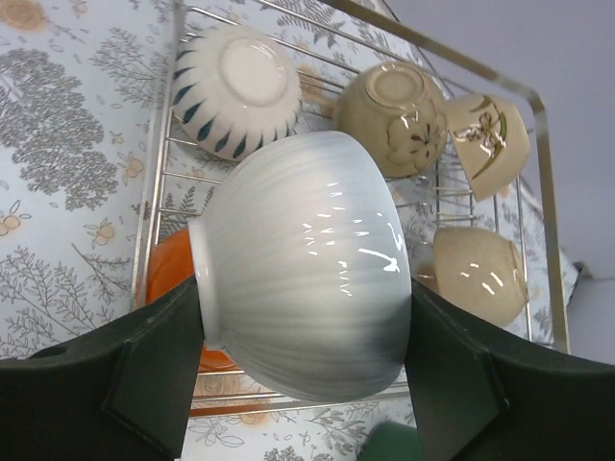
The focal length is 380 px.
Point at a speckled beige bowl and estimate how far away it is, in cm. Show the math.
Location: (389, 108)
Endpoints: (356, 78), (437, 156)
Span in pixels = √((437 - 356)² + (156 - 78)²) = 112 px
Physical span ≈ 9.9 cm
Depth = focal length · physical span / span in pixels = 380 · 9.9 / 112 = 33.6 cm
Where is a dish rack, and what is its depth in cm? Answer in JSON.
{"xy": [223, 393], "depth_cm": 31.7}
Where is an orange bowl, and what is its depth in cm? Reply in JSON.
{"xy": [169, 268], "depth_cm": 21.0}
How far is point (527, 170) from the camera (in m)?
0.575
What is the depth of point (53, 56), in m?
0.295
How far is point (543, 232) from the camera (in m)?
0.576
